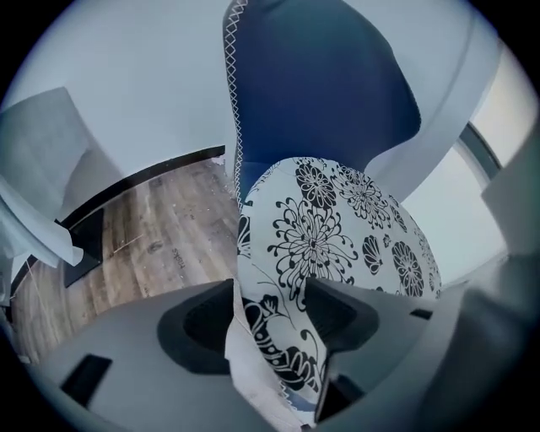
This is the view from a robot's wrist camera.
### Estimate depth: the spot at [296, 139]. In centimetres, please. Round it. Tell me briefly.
The camera is separated from the spot at [296, 139] by 21 centimetres.

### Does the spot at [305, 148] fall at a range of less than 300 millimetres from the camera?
Yes

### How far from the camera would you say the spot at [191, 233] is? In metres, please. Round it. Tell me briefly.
In camera coordinates, the spot at [191, 233] has a depth of 0.60 metres.

